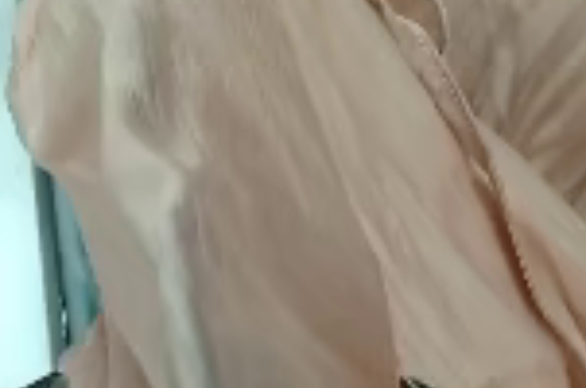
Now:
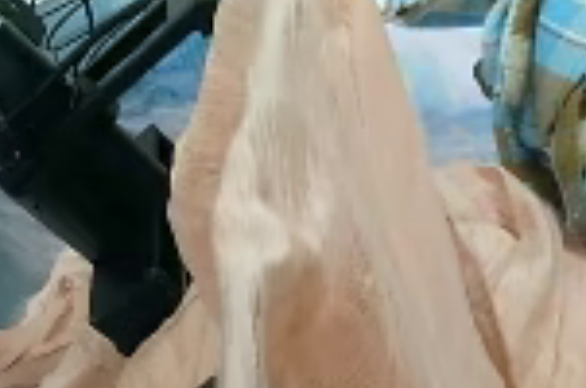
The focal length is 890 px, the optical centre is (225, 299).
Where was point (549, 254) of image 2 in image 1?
out of view
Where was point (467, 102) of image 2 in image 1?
out of view
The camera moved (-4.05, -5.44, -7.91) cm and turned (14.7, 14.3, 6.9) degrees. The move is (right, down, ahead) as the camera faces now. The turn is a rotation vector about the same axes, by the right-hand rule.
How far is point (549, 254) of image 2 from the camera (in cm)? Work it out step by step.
Same point in image 1: out of view, so can't triangulate
Depth by eye ≈ 51.2 cm
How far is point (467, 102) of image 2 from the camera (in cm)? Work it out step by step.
Same point in image 1: out of view, so can't triangulate
Depth by eye ≈ 68.6 cm
